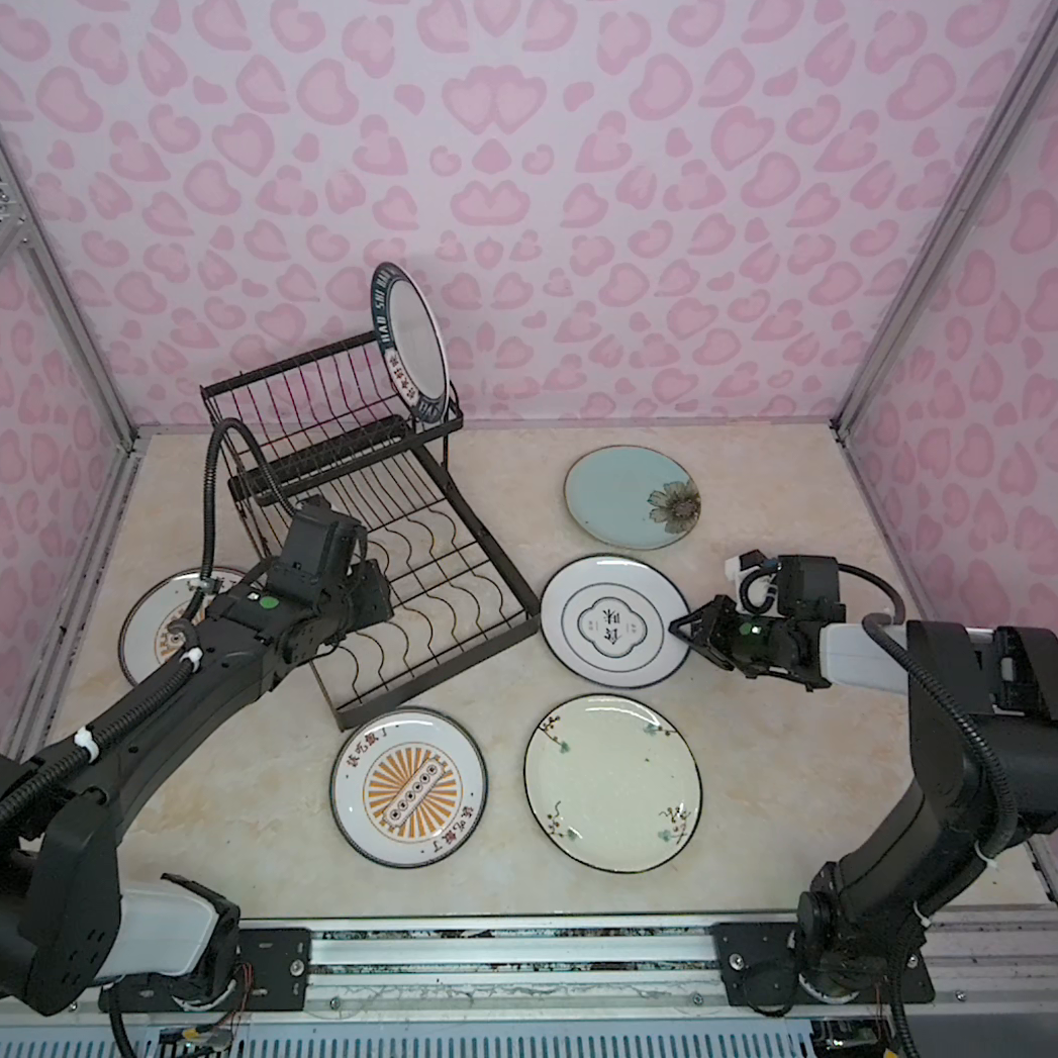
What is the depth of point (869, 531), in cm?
111.4
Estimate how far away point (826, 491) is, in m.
1.139
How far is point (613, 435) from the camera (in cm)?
122.7
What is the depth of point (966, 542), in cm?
100.3
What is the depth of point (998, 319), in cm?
94.2
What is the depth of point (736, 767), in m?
0.887
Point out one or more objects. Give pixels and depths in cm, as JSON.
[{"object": "cream floral rim plate", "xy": [612, 783], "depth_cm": 86.2}]
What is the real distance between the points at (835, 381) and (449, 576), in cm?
70.2
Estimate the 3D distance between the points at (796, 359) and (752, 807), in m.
0.676
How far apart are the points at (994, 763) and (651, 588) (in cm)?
56.3
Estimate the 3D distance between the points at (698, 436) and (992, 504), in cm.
40.6
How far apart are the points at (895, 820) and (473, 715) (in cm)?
46.1
